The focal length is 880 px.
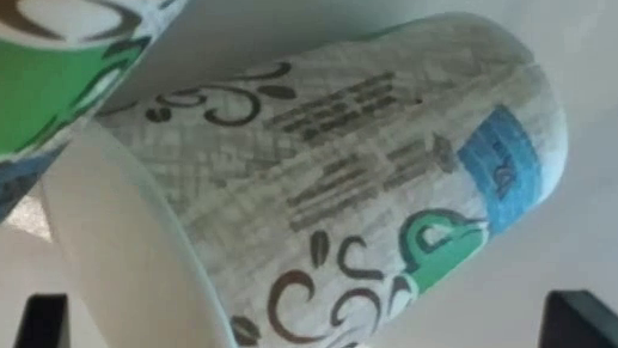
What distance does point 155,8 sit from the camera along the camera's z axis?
0.482 ft

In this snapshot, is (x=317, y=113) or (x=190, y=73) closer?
(x=317, y=113)

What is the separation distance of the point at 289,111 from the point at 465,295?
16.8 centimetres

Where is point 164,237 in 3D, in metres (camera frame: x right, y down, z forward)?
(-0.028, 0.012, 0.168)

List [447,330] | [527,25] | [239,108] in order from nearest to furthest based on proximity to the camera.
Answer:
[239,108] < [527,25] < [447,330]

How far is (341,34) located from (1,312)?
0.127 meters

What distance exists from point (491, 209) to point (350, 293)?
0.157ft

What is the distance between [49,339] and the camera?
131 millimetres

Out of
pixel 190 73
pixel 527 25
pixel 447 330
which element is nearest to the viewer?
pixel 190 73

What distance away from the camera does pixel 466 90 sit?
0.218 metres

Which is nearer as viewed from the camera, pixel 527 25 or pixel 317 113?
pixel 317 113

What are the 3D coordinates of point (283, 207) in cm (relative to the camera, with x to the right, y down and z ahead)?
(-0.5, 0.7, 18.0)

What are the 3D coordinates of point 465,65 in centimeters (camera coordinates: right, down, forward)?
(3.6, -2.6, 22.2)

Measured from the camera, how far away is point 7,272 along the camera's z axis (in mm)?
234

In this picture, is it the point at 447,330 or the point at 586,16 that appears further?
the point at 447,330

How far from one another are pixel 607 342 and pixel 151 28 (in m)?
0.090

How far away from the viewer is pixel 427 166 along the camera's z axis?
0.665 ft

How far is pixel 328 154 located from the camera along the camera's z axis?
7.50 inches

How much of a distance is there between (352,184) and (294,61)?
0.041 m

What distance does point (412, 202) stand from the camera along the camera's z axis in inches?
7.83

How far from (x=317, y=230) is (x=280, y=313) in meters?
0.019

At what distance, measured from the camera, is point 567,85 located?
0.321 m

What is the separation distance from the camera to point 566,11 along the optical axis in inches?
12.06
